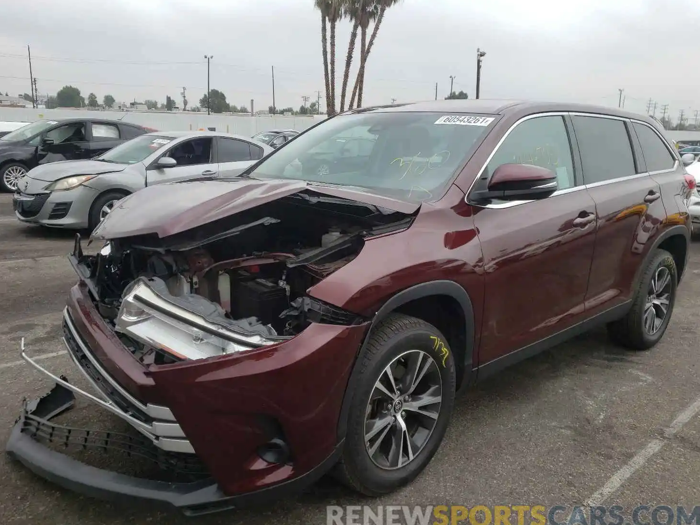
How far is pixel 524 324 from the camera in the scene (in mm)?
3257

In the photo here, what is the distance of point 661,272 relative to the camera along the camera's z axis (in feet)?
14.9

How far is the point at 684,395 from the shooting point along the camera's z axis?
3884 millimetres

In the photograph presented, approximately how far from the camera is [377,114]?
3.88 m

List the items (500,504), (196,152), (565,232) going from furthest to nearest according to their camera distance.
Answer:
(196,152)
(565,232)
(500,504)

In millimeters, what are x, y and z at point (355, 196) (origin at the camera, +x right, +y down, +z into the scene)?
(26, -326, 2909)

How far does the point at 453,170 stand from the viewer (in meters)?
3.07

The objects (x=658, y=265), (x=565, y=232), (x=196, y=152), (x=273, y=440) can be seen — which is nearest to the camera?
(x=273, y=440)

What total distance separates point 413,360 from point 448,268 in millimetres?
454

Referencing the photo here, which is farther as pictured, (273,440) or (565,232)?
(565,232)

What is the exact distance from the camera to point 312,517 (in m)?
2.52

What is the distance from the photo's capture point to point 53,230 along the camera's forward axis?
8748 millimetres

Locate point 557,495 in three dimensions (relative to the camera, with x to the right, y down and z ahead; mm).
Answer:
(971, 1087, 2772)

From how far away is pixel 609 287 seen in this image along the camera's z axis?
3963 millimetres

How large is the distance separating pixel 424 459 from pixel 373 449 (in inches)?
15.1

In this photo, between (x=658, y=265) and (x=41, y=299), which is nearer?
(x=658, y=265)

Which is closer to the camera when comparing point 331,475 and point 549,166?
point 331,475

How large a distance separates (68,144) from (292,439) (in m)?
11.6

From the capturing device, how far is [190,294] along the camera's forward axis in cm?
258

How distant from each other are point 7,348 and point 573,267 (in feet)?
12.8

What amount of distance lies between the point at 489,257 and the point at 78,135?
11160mm

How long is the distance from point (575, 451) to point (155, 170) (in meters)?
7.00

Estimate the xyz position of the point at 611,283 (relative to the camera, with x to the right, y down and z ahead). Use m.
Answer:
(1.75, 0.14, 3.97)
